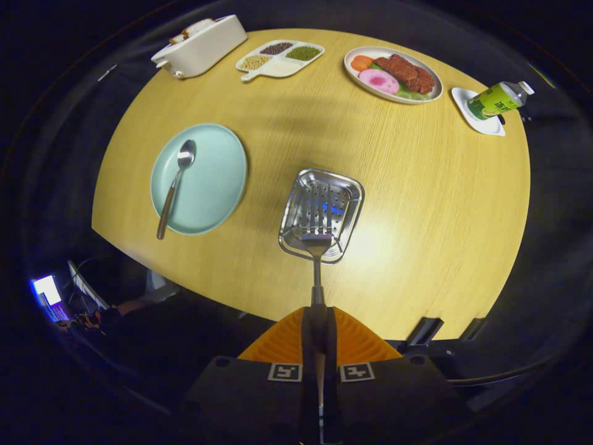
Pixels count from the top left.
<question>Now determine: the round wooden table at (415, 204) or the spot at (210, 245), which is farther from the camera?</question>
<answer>the spot at (210, 245)</answer>
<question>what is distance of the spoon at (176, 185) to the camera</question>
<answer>310 millimeters</answer>
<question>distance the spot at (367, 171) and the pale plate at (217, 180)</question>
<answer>239 millimeters</answer>
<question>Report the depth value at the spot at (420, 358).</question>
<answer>55 millimeters</answer>
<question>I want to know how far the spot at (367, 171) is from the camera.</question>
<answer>284 millimeters</answer>
